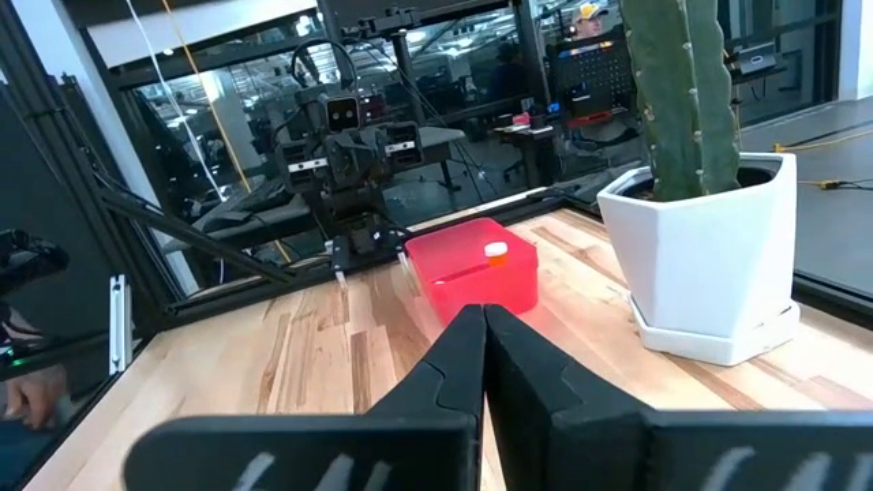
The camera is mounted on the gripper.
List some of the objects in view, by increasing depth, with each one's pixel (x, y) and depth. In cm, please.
- green cactus: [682, 79], 31.2 cm
- white plant pot: [708, 278], 32.1 cm
- red plastic box: [453, 270], 64.3 cm

